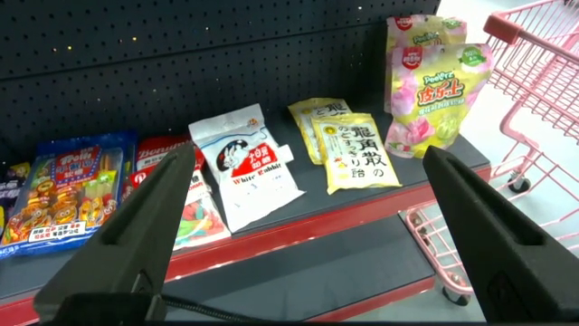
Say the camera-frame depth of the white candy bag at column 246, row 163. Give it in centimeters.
around 51.4 centimeters

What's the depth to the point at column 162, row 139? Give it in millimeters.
around 608 millimeters

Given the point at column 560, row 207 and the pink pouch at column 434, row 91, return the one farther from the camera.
the point at column 560, row 207

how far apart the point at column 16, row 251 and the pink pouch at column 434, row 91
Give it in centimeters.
around 69.0 centimeters

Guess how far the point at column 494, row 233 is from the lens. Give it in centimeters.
around 8.4 centimeters

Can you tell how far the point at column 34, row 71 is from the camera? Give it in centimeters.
around 47.6 centimeters

